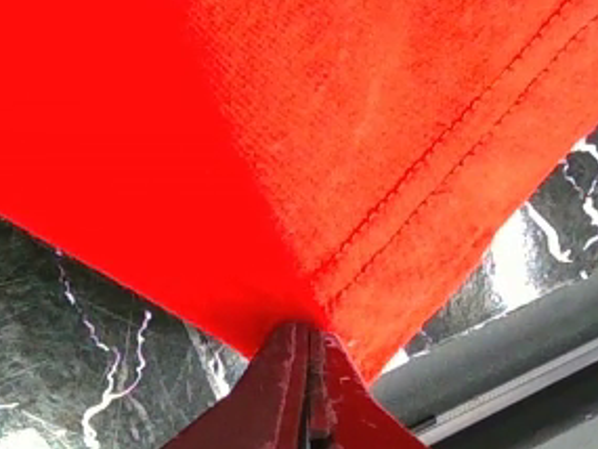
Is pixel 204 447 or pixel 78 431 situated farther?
pixel 78 431

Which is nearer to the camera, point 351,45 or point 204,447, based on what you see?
point 204,447

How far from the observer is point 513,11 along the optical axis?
0.443 ft

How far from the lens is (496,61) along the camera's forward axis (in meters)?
0.138

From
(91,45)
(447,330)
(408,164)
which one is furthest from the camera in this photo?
(447,330)

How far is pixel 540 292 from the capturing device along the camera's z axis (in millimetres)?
171

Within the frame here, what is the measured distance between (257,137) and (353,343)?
0.144 ft

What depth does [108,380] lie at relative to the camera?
0.143 m

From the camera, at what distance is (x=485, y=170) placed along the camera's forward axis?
0.145 metres

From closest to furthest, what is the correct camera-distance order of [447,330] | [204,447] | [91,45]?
[204,447] < [91,45] < [447,330]

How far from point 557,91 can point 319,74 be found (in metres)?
0.045

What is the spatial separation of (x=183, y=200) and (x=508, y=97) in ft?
0.191

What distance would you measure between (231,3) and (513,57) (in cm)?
5.0

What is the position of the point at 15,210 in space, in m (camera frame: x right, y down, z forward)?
(-0.042, -0.002, 0.122)

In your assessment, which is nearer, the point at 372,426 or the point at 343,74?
the point at 372,426

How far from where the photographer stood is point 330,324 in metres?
0.146

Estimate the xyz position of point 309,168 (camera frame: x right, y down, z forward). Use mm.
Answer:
(2, -9, 134)

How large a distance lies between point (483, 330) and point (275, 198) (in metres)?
0.064

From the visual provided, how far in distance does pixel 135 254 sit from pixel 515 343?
9.2 centimetres

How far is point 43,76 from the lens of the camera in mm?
115

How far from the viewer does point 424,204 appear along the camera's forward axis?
0.469 feet

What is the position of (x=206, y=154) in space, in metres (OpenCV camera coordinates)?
(-0.014, -0.011, 0.127)

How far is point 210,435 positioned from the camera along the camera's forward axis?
0.096m
